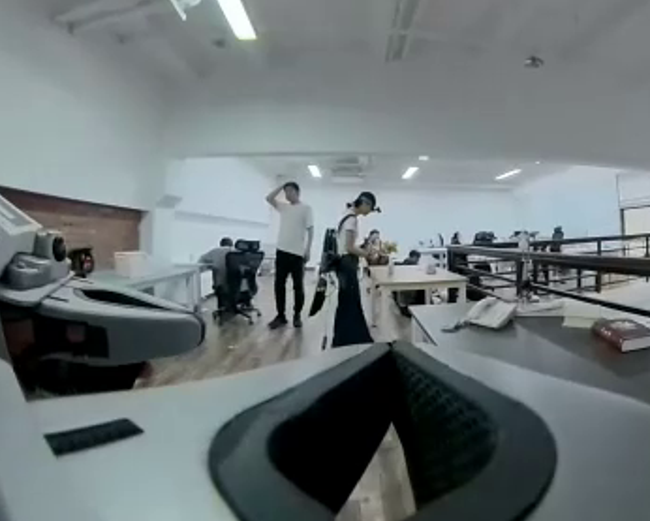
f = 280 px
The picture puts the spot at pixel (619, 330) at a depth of 0.66 meters.
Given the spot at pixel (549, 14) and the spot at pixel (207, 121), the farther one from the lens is the spot at pixel (207, 121).
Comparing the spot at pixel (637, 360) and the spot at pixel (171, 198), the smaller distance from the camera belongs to the spot at pixel (637, 360).
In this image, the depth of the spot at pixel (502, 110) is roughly 2.82 meters.
